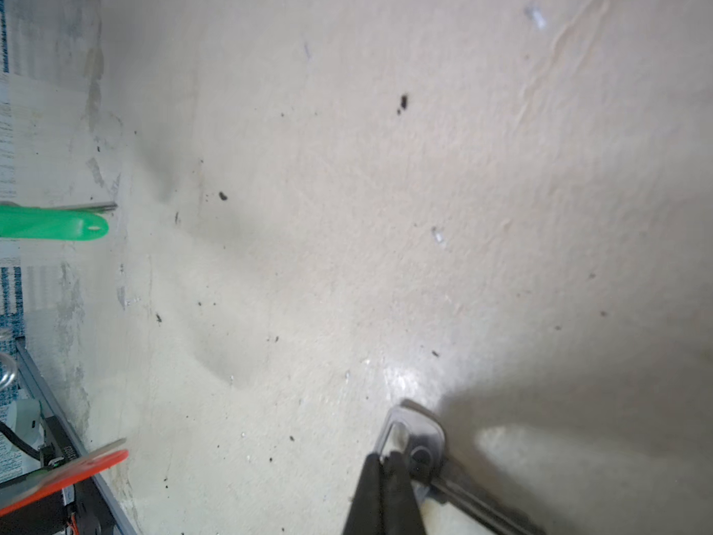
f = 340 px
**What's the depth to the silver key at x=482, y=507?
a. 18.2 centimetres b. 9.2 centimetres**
b

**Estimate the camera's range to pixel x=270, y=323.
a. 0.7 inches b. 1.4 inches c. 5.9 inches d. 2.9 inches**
c

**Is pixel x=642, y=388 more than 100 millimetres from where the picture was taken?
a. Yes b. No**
b

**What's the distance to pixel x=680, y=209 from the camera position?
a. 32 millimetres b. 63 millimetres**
b

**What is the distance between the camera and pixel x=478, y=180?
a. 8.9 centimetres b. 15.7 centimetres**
a

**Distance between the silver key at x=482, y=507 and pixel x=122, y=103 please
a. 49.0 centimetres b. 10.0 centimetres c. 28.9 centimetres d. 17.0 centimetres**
c

